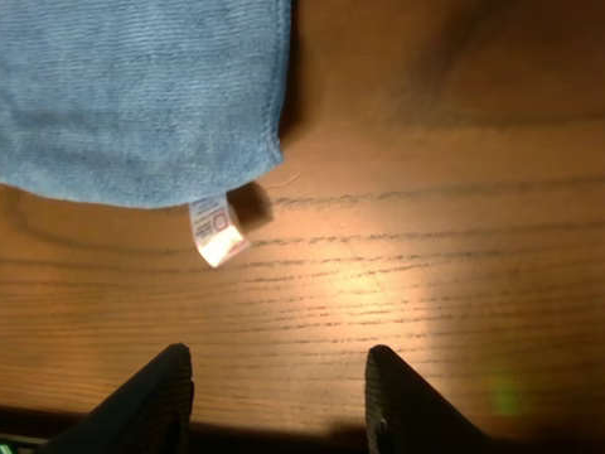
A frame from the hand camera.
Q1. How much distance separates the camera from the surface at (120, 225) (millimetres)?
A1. It's roughly 215 millimetres from the lens.

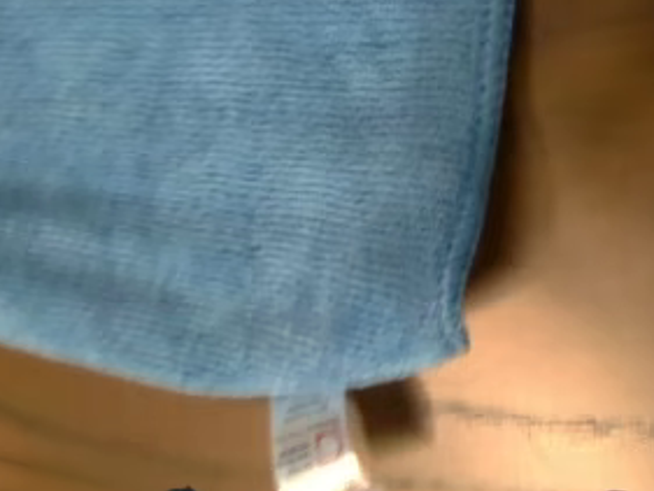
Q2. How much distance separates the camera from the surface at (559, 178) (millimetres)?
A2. It's roughly 142 millimetres from the lens.

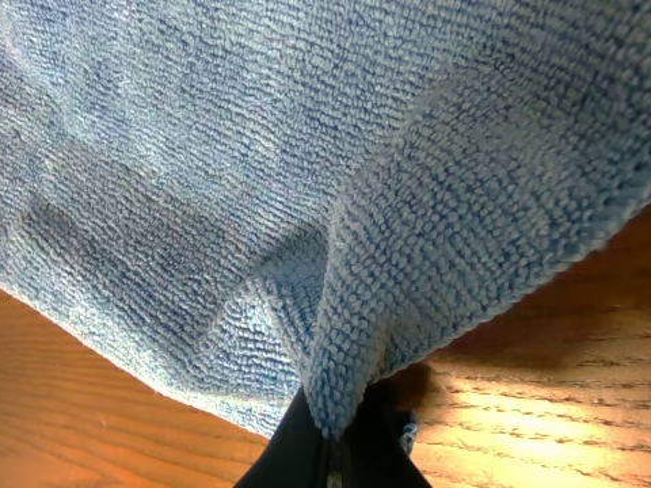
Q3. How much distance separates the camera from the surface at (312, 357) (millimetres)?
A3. It's roughly 85 millimetres from the lens.

